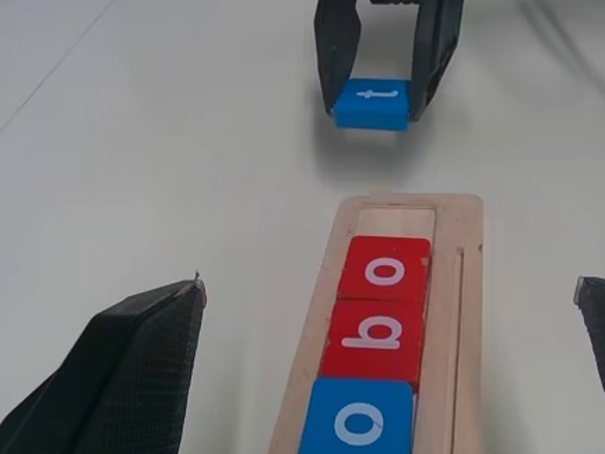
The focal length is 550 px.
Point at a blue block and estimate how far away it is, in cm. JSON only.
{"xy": [358, 423], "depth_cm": 12.7}
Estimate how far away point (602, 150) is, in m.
0.243
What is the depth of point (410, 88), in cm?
23.6
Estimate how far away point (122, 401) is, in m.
0.069
